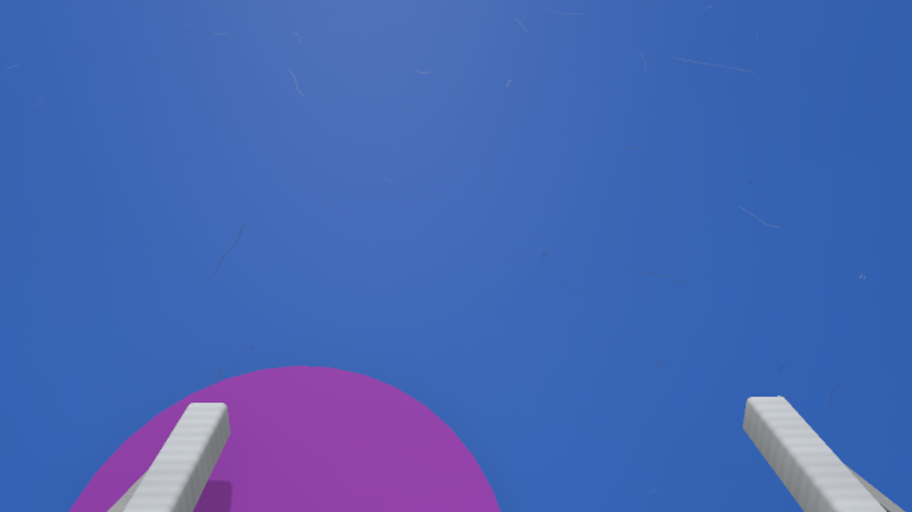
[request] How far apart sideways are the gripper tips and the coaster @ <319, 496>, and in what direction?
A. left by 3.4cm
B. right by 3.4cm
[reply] A
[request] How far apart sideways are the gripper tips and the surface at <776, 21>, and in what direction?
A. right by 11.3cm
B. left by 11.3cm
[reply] A
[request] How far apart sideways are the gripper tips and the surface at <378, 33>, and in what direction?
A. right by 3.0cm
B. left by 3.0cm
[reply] B
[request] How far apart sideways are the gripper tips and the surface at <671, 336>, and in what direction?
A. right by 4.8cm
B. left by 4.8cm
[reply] A
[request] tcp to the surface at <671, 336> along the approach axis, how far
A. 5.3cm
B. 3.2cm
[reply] B
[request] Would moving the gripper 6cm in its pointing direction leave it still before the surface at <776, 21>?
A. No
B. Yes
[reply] B
